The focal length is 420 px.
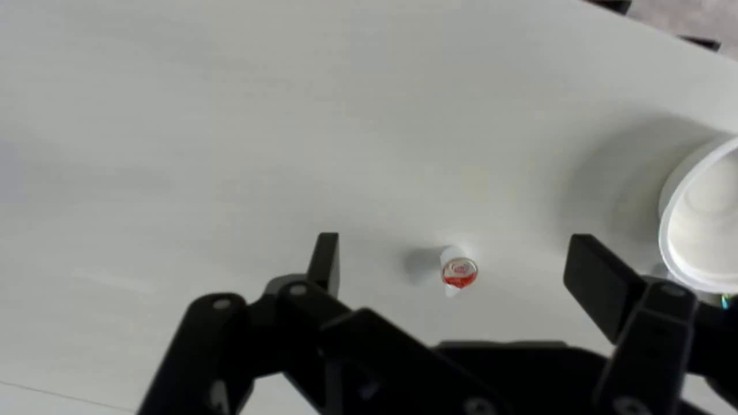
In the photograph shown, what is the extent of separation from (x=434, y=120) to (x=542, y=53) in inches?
3.82

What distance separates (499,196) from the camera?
386mm

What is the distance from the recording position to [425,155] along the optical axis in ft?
1.216

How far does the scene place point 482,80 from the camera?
0.341 m

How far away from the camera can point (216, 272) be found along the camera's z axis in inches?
17.22

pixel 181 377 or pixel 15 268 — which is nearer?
pixel 181 377

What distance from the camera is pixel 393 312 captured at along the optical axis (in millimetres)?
452

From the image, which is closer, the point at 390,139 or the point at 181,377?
the point at 181,377

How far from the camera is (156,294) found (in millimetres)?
454

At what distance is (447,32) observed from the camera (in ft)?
1.070

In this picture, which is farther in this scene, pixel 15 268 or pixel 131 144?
pixel 15 268

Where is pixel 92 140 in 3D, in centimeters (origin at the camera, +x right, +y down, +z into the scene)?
(-24.9, -6.1, 37.7)

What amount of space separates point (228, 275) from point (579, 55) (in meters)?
0.380

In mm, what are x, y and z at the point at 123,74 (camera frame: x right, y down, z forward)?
(-205, -112, 349)

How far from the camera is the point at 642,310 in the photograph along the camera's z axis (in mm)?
100

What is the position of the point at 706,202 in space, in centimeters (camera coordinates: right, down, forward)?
(30.1, -0.6, 38.2)

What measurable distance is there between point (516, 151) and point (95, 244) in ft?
1.371

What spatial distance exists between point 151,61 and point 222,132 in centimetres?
7.6

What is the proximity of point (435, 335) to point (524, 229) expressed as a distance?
0.512ft

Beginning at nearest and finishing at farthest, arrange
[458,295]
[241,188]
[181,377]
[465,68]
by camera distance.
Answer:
[181,377], [465,68], [241,188], [458,295]

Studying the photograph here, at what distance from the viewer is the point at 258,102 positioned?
1.167ft

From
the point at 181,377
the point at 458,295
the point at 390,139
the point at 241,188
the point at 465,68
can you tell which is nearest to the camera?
the point at 181,377

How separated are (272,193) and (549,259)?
27.4 centimetres
